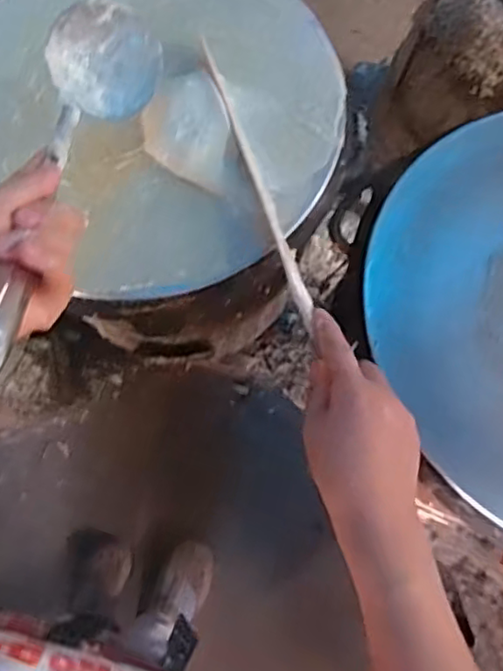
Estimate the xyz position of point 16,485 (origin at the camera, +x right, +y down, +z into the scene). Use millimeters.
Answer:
(-485, 298, 1358)

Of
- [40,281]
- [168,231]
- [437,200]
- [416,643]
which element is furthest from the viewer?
[437,200]

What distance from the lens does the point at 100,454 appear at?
1.348m

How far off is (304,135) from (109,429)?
0.944m

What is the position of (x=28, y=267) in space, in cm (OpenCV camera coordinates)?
(-11.0, -3.4, 30.5)

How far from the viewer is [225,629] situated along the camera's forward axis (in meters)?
1.337

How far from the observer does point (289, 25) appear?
56.9 cm

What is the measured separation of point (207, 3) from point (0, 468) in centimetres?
109.5

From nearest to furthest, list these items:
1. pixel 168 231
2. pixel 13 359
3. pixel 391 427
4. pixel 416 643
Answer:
1. pixel 416 643
2. pixel 391 427
3. pixel 168 231
4. pixel 13 359

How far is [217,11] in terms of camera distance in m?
0.563

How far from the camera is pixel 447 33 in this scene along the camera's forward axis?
856 mm

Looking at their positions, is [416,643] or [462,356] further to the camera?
[462,356]

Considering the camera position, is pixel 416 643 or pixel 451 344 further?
pixel 451 344

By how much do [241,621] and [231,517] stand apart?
175 millimetres

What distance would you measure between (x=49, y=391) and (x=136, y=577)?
0.465m

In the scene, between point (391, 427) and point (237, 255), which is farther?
point (237, 255)

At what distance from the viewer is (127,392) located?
1.349 metres

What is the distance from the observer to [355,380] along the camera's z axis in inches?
17.89

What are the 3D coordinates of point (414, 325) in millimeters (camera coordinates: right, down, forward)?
(134, -13, 560)

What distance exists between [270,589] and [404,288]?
36.30 inches

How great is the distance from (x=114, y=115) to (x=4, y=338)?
248 mm

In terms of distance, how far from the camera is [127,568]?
1.311 metres

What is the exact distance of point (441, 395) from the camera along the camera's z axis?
55.3 centimetres
